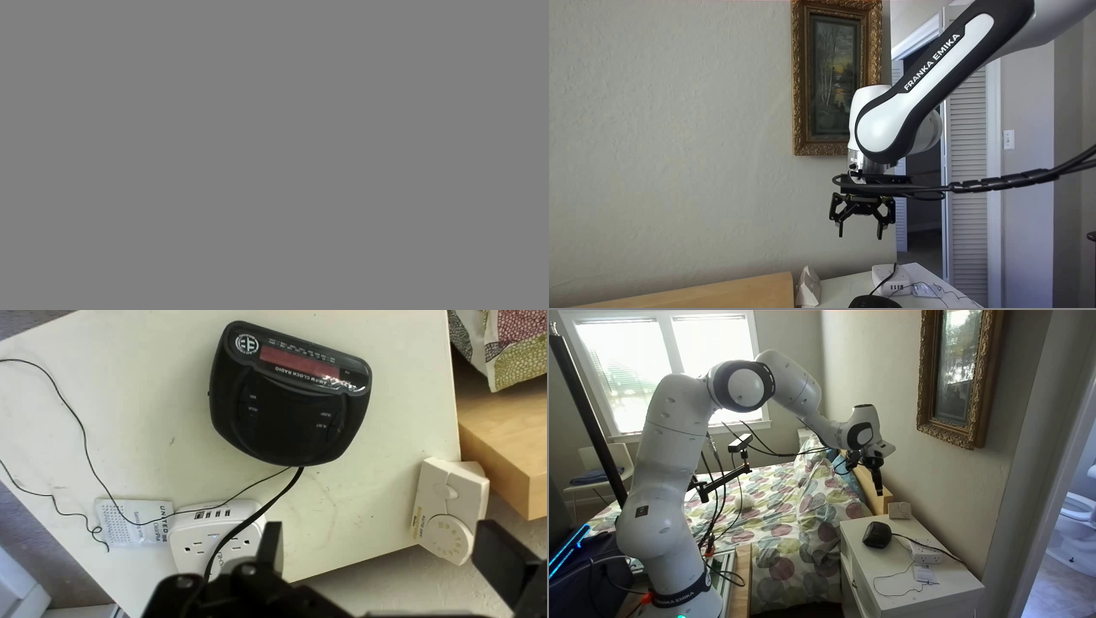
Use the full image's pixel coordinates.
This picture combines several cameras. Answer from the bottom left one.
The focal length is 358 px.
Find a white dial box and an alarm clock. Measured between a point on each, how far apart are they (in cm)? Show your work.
White dial box: pixel (450, 513), depth ≈ 37.8 cm
Alarm clock: pixel (290, 400), depth ≈ 29.4 cm
Difference across the image ≈ 19.0 cm
Depth difference = 37.8 - 29.4 = 8.4 cm
Total distance = sqrt(difference across the image^2 + depth difference^2) = sqrt(19.0^2 + 8.4^2) = 20.8 cm
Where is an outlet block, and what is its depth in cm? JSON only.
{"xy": [196, 531], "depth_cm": 36.1}
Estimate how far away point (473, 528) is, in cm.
36.4
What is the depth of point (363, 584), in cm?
47.7
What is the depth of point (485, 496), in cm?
35.2
